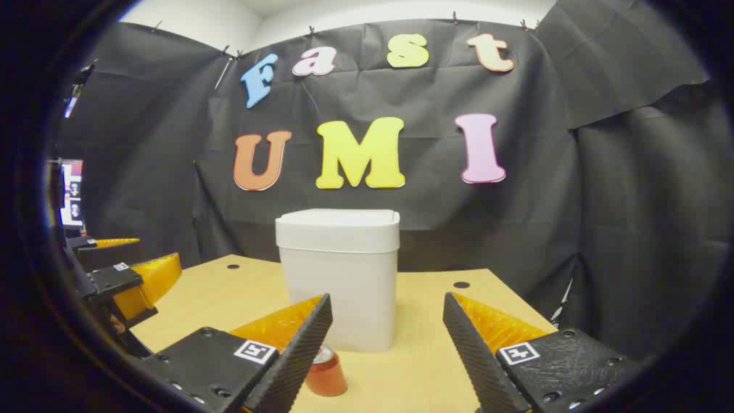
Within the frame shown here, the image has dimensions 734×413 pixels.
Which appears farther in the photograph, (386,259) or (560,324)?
(560,324)

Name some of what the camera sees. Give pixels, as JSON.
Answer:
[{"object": "red pop can", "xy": [326, 370]}]

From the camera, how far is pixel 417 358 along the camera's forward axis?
34.4 cm

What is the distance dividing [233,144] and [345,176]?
2.133ft

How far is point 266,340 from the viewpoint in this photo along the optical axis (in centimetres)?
8.4

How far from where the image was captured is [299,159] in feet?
3.07

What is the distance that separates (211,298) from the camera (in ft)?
1.73

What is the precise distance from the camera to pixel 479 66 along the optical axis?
74.0 cm

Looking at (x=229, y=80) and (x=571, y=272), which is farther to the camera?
(x=229, y=80)

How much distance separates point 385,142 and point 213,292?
0.88 metres

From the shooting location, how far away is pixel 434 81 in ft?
2.69

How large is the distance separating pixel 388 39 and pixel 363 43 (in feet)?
0.43

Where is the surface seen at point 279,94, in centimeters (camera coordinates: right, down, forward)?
(-45.4, -61.8, 96.9)

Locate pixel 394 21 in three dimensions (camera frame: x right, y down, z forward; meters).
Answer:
(0.109, -1.106, 0.834)

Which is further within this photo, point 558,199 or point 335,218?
point 558,199

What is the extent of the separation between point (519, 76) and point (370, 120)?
0.69 m

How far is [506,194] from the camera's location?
744mm

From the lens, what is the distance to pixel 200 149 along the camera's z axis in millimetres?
995
